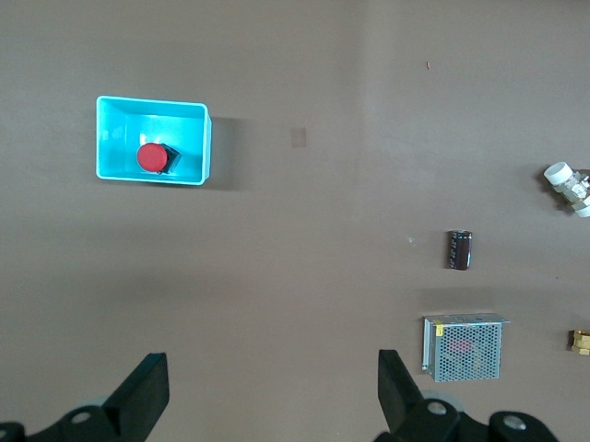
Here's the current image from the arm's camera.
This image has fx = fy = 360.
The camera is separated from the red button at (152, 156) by 19 inches.
